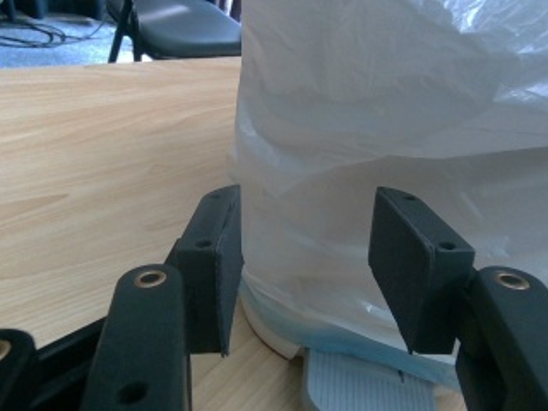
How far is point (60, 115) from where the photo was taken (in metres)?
0.329

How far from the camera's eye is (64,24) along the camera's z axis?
72.34 inches

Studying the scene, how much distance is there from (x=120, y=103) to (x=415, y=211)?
1.151 ft

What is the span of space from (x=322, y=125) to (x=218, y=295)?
0.193 ft

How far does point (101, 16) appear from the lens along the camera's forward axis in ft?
6.441

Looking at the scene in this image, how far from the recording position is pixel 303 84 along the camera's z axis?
0.352ft

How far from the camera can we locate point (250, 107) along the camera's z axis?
12.7 cm

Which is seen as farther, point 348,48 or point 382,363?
point 382,363

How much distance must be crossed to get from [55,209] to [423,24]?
25.5 centimetres

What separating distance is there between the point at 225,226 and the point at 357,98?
4.8 centimetres

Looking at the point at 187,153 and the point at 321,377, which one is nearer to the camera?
the point at 321,377

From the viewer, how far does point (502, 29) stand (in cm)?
6.6

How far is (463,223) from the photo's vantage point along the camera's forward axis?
110mm

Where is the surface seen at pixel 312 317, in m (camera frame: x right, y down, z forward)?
(0.017, 0.050, 0.166)

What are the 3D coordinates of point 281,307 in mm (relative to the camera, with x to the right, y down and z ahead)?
(4, 48, 174)

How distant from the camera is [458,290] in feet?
0.245

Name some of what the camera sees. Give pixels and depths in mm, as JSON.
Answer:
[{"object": "bag", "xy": [442, 129], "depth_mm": 88}]

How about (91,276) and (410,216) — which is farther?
(91,276)
